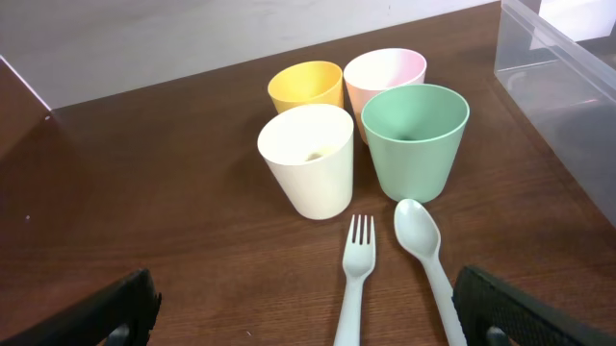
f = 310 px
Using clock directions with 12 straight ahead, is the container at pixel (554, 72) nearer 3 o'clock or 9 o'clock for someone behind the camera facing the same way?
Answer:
3 o'clock.
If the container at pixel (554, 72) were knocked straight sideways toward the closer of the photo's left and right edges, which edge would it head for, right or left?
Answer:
Right.
